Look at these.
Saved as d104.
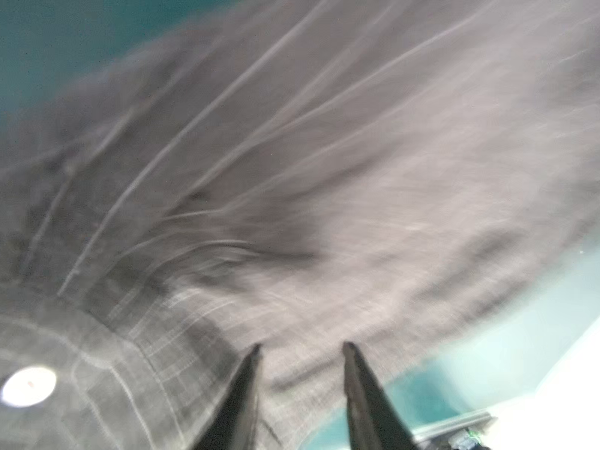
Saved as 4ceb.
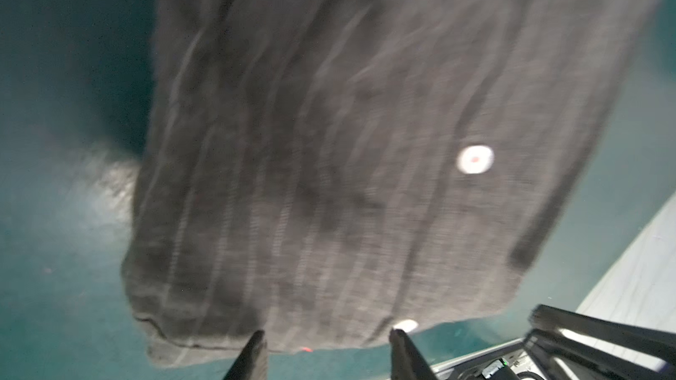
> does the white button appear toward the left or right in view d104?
left
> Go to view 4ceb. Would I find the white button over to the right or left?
right
